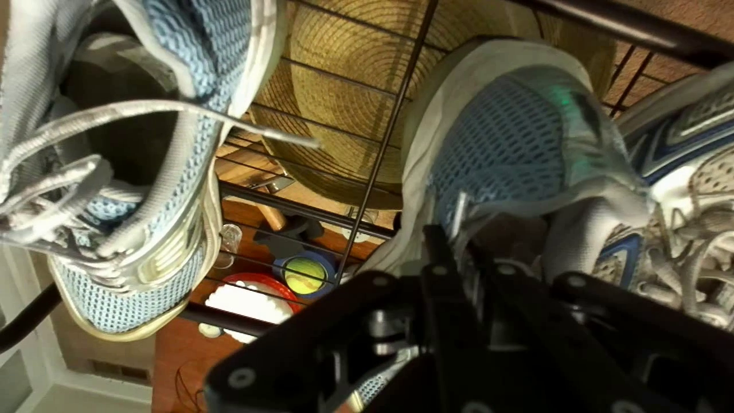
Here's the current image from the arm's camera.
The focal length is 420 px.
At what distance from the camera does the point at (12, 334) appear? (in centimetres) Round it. about 28 centimetres
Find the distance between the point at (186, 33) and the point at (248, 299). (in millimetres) about 591 millimetres
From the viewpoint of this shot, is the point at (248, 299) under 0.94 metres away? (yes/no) yes
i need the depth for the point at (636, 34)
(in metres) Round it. about 0.20 metres
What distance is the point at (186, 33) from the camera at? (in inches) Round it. about 5 inches
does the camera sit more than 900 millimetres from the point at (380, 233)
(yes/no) no
